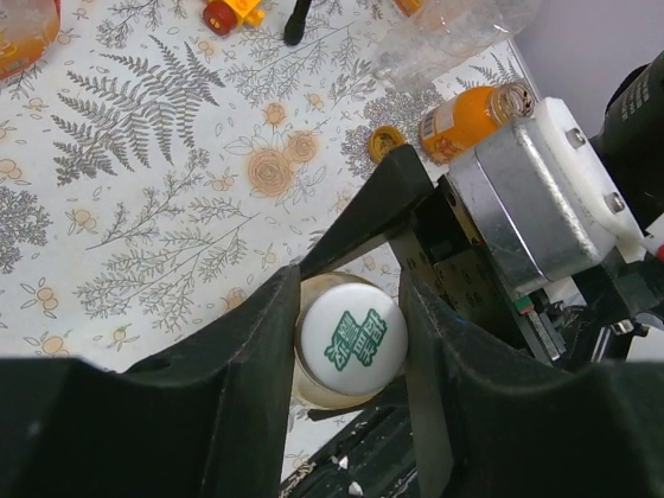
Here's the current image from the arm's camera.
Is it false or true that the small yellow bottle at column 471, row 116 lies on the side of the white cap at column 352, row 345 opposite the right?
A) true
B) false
B
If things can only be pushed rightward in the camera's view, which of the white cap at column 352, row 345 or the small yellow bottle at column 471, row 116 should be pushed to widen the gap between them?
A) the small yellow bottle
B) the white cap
A
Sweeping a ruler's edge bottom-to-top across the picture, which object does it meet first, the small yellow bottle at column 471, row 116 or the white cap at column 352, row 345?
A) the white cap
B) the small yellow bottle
A
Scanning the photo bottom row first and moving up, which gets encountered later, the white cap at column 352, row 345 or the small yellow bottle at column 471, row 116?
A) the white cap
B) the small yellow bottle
B
